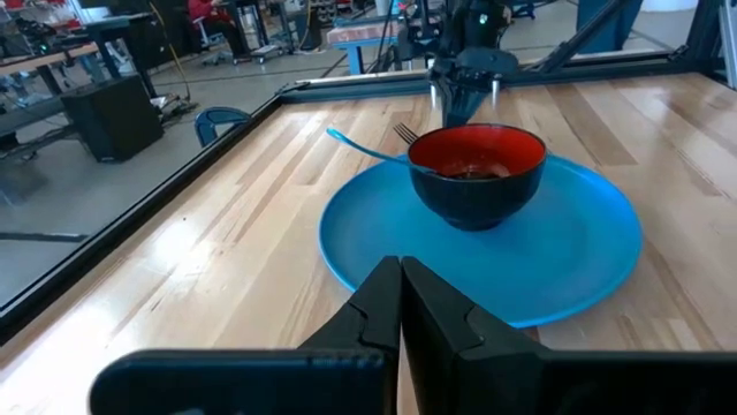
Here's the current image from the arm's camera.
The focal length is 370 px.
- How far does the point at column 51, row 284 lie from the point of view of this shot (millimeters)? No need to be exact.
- 322 millimeters
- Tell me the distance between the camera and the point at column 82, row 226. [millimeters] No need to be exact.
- 1953 millimeters
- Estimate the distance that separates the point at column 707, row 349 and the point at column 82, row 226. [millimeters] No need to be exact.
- 2451 millimeters
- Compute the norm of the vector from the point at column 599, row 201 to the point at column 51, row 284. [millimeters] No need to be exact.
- 482 millimeters
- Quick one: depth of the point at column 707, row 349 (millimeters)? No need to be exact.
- 201 millimeters
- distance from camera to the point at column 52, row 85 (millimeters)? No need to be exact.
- 2563 millimeters
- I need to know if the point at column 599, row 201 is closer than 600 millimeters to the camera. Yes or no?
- Yes
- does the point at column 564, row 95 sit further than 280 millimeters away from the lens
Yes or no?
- Yes
